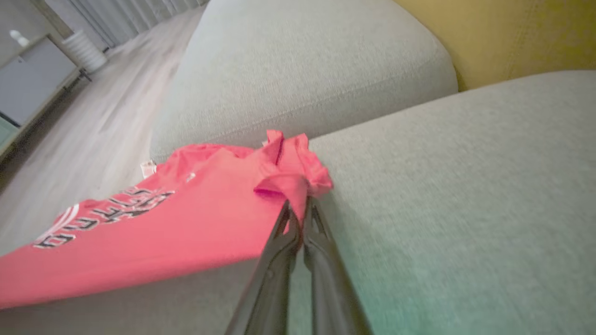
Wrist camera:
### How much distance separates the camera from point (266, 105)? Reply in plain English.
Seen from the camera, point (266, 105) lies at a depth of 36 cm.

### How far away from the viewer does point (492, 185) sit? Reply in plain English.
Point (492, 185) sits 16 cm from the camera.

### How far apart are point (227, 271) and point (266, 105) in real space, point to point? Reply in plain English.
The direct distance between point (227, 271) and point (266, 105) works out to 26 cm.

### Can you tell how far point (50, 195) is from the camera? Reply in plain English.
From where the picture was taken, point (50, 195) is about 115 cm away.

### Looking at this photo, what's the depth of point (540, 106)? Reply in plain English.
From the lens, point (540, 106) is about 19 cm away.

